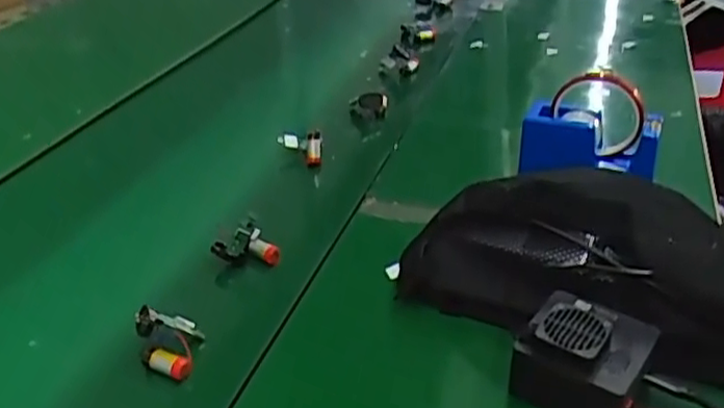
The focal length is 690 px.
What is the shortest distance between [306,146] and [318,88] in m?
0.428

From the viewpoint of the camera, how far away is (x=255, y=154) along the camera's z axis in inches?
33.27

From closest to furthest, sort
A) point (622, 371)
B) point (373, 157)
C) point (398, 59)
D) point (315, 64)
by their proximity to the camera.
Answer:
1. point (622, 371)
2. point (373, 157)
3. point (398, 59)
4. point (315, 64)

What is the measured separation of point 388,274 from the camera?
2.002 ft

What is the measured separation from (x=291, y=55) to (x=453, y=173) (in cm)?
55.2

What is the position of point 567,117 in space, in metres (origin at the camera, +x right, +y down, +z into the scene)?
(0.202, -0.086, 0.681)

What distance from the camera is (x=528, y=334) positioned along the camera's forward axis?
0.461 metres

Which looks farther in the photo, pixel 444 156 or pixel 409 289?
pixel 444 156

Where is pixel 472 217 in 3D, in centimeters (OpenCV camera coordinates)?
(8.9, 1.0, 55.4)

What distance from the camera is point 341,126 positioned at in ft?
2.942

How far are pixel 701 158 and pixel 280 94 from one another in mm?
746

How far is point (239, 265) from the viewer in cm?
64.0

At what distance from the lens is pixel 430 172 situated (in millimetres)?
858

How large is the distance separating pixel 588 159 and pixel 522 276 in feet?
0.786

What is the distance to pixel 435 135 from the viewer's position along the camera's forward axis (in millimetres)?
819

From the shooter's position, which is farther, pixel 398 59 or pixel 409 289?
pixel 398 59

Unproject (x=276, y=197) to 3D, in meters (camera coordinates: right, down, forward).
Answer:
(-0.104, -0.008, 0.834)

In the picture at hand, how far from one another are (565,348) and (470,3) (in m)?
0.946

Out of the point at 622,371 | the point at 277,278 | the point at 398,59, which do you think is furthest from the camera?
the point at 398,59

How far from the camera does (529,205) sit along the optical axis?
552mm

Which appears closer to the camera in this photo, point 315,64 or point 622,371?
point 622,371

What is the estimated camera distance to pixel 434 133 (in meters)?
0.819

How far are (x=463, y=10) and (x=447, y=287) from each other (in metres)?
0.867
